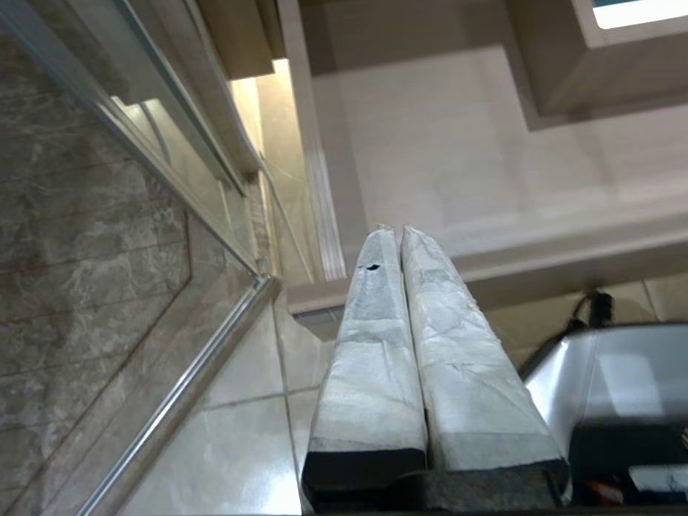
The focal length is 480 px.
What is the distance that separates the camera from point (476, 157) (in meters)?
0.512

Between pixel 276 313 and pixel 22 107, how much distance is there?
1.810 ft

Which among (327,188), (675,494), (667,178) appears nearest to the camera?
(327,188)

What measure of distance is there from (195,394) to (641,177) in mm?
613

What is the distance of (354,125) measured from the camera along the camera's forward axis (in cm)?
52.3

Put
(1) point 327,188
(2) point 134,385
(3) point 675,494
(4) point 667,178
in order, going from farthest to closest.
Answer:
(2) point 134,385 → (4) point 667,178 → (3) point 675,494 → (1) point 327,188

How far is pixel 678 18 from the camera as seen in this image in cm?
40.3

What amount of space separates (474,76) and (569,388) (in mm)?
348

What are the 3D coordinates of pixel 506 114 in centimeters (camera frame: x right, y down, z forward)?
(17.7, -15.7, 52.5)

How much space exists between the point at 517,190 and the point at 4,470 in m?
0.748

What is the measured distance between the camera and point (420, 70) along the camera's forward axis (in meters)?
0.540

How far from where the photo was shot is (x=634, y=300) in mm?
722

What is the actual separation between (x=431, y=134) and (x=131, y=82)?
0.981ft

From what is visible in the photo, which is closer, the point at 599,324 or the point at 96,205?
the point at 599,324

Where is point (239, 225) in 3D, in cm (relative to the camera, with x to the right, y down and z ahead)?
(-15.2, -4.5, 68.2)

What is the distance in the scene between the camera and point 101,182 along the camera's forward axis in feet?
2.517

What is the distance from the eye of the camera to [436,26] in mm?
554

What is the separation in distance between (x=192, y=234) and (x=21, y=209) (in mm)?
270

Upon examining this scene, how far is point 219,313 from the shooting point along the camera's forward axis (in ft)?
2.227

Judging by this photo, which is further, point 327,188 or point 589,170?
point 589,170

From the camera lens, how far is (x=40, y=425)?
654mm

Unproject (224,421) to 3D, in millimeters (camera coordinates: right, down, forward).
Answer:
(-171, 229, 669)
